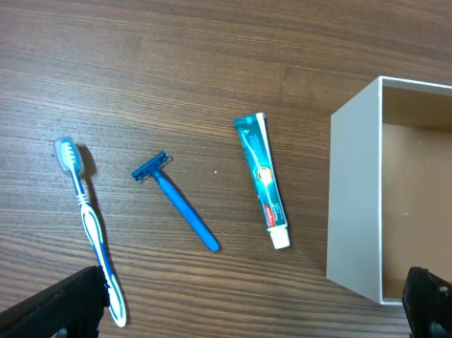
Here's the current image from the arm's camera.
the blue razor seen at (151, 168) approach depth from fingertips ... 20.6 cm
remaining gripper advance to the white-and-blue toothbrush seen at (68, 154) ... 19.3 cm
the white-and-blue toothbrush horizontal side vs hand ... left
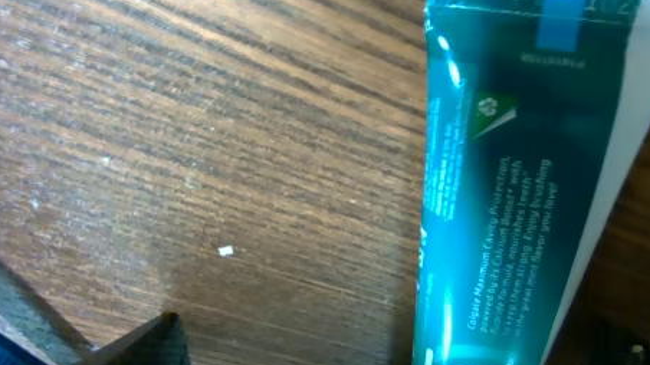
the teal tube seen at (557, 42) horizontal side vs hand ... right
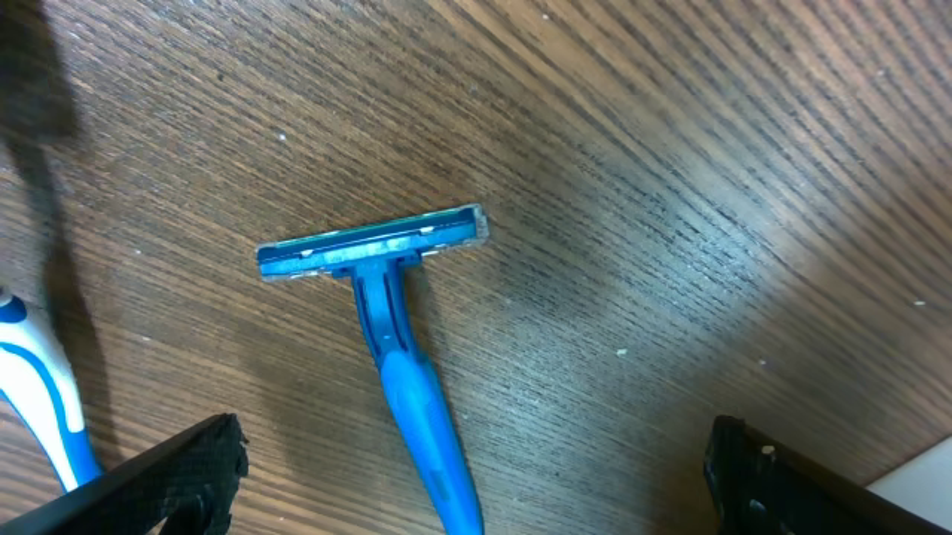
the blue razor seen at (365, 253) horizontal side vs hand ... left
